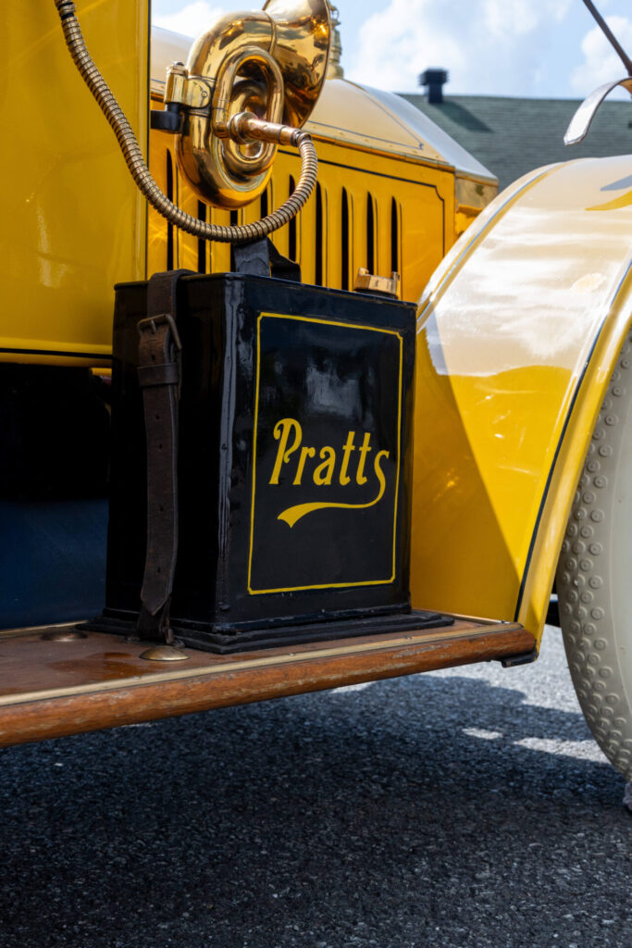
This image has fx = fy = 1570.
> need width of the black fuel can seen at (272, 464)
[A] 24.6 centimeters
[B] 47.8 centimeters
A
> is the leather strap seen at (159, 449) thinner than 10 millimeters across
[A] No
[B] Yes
A
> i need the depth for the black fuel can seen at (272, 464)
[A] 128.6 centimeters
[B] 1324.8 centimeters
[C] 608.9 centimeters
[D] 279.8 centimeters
A
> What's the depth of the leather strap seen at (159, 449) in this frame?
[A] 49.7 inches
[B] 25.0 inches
A
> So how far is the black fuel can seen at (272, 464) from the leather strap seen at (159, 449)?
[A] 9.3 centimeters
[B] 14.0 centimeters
A
